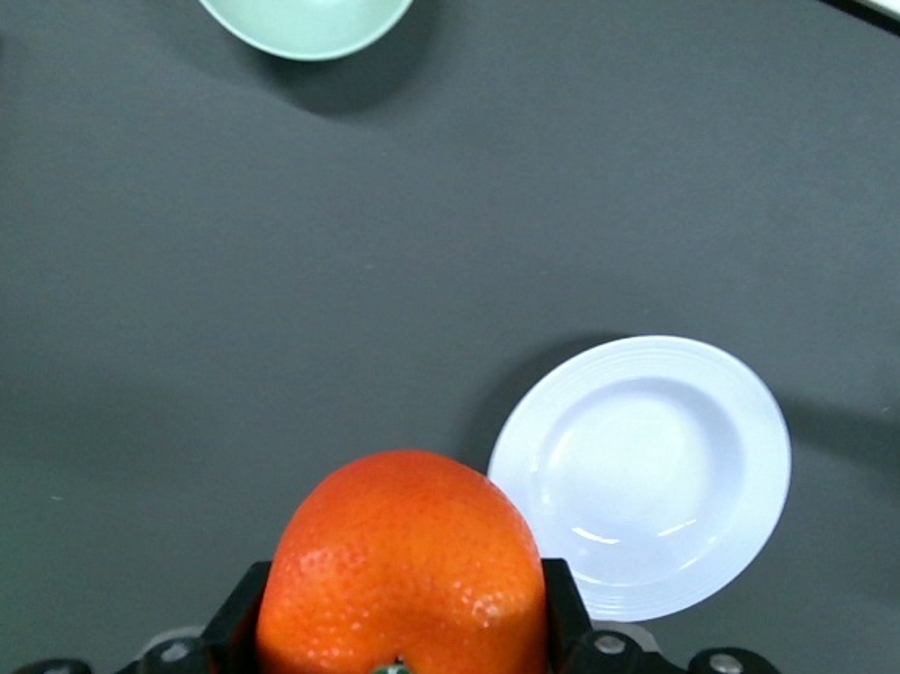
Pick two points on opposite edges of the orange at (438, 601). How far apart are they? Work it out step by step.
True size ≈ 6.0 cm
Endpoints: (264, 601), (544, 601)
Size in the image = 544 - 264 = 280 px
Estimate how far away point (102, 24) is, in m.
0.36
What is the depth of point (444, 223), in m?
0.41
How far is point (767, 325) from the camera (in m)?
0.44
